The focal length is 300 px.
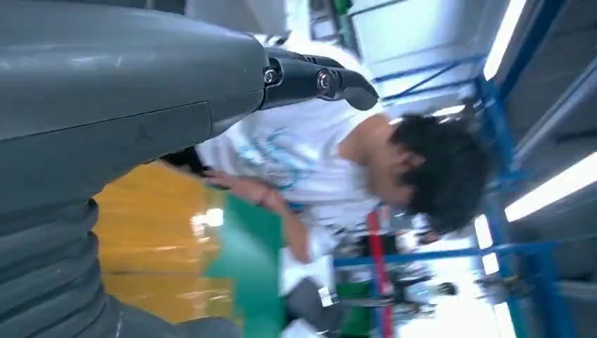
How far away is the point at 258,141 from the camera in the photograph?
0.628 metres

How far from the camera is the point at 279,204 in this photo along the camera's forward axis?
2.333 ft

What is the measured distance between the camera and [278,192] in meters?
0.704

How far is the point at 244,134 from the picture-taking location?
62.8 cm

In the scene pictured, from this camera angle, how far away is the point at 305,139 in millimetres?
623

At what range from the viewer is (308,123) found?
2.019 feet

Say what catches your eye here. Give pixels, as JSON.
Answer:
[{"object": "person", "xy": [331, 162]}]

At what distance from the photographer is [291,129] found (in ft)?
2.030
